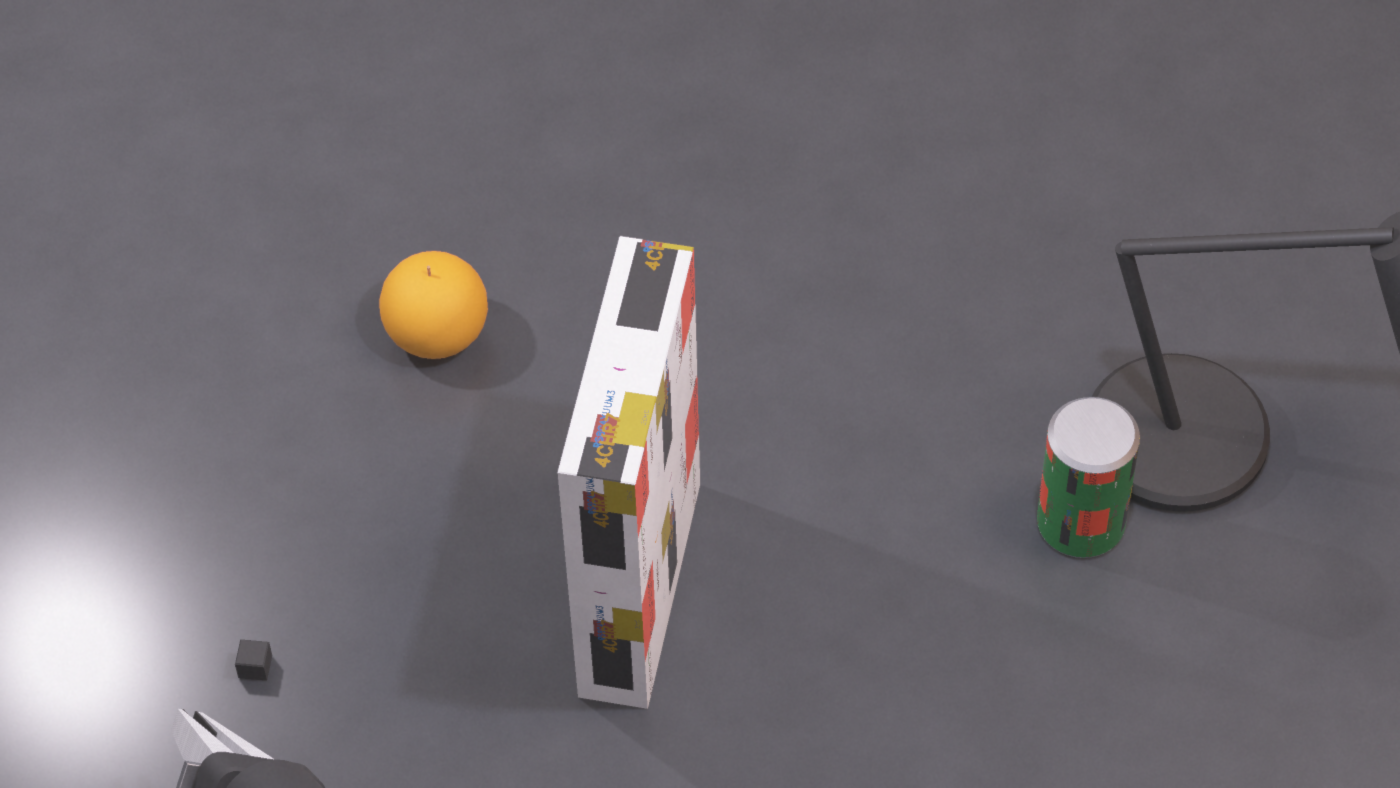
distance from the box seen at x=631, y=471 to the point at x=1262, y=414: 0.59 m
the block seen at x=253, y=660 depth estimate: 2.41 m
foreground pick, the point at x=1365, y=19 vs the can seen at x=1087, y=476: the can seen at x=1087, y=476
